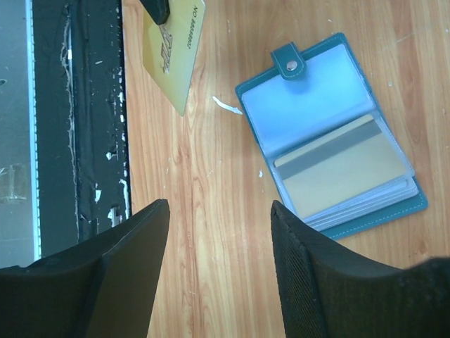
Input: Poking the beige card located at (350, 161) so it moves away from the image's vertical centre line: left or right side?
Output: left
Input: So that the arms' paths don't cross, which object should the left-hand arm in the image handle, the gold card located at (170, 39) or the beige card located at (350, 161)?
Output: the gold card
